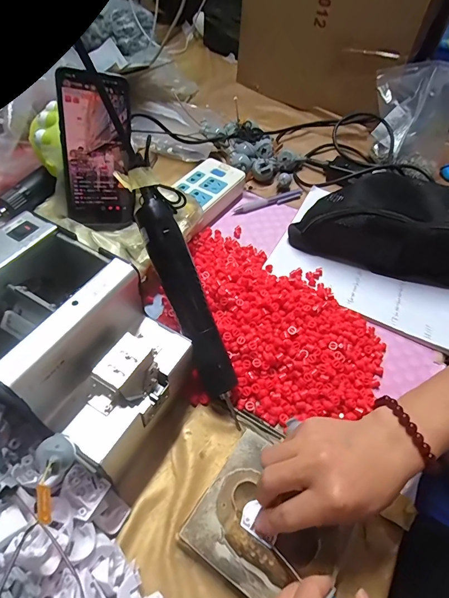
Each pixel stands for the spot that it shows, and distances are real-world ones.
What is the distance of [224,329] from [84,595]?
245 mm

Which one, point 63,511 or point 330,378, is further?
point 330,378

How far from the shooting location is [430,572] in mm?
432

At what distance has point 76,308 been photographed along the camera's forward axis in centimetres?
26.4

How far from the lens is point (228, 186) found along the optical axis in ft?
1.909

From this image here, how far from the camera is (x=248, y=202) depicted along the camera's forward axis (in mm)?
608

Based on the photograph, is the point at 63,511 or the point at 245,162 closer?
the point at 63,511

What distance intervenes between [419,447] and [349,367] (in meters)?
0.137

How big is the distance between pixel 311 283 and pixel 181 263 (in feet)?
0.708

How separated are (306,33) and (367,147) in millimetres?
356

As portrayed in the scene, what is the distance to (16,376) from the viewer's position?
0.748 ft

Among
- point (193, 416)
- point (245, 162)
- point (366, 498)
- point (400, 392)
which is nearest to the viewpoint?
point (366, 498)

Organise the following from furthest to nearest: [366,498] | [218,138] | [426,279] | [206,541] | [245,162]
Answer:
[218,138] → [245,162] → [426,279] → [206,541] → [366,498]

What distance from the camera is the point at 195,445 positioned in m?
0.347

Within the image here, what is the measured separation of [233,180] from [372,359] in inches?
14.05

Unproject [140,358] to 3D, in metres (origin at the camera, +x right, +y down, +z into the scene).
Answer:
(-0.068, 0.048, 0.292)

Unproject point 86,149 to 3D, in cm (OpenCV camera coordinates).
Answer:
(-16.4, -17.8, 42.6)

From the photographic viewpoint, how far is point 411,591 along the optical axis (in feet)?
1.407

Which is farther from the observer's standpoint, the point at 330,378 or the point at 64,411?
the point at 330,378

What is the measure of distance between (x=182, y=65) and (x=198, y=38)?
0.993ft

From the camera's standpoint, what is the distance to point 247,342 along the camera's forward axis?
38.9 cm

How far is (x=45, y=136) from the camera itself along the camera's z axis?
0.435 m

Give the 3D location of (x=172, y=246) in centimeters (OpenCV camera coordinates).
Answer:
(-5.2, -5.2, 35.7)
